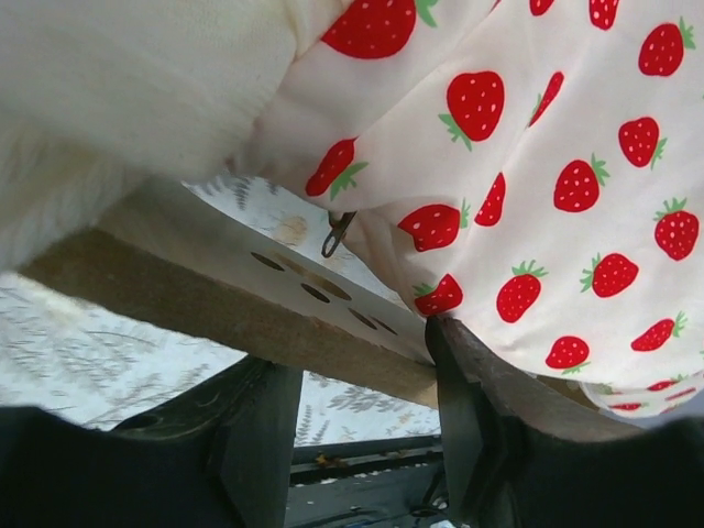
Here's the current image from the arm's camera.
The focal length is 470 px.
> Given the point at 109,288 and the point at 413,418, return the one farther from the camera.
point at 413,418
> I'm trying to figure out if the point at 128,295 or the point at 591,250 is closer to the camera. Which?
point at 128,295
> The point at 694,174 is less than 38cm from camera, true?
yes
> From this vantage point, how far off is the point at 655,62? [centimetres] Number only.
14.1
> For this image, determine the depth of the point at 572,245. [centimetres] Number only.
15.0
